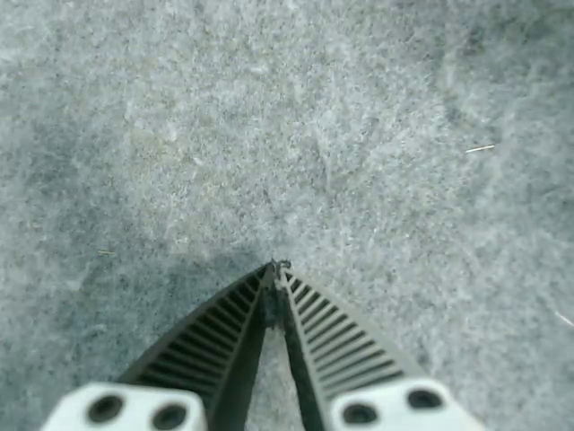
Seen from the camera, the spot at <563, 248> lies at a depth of 12.2 cm.
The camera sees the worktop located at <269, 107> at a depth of 14.2 cm.
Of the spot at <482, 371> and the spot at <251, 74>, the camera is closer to the spot at <482, 371>.
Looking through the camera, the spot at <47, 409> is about 14.0 cm away.
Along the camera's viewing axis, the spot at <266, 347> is 13.1 cm out.
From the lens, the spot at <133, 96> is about 15.1 cm away.
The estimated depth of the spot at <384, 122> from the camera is 13.6 cm.
